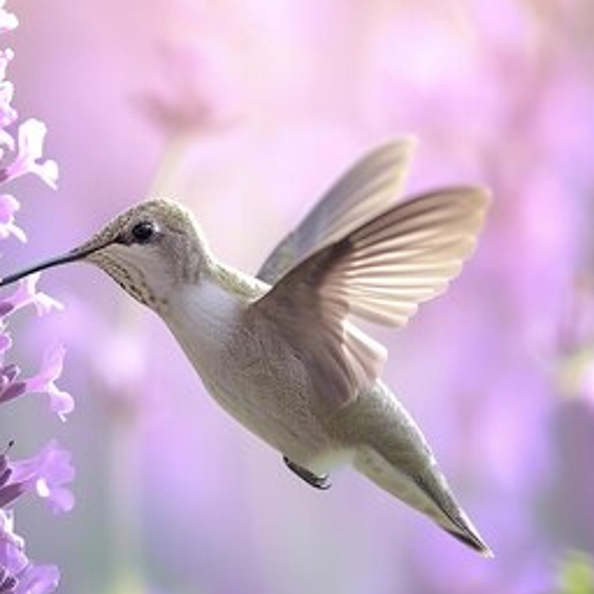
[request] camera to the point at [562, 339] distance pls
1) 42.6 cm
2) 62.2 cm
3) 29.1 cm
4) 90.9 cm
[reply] 2) 62.2 cm
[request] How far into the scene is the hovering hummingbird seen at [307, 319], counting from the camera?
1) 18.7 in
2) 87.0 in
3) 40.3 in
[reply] 1) 18.7 in
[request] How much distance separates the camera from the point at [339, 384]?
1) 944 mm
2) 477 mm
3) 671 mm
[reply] 2) 477 mm
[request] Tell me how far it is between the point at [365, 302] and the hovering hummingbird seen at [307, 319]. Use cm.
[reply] 1.3 cm
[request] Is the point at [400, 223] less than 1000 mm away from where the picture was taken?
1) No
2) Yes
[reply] 2) Yes
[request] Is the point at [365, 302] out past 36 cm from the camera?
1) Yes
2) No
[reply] 1) Yes
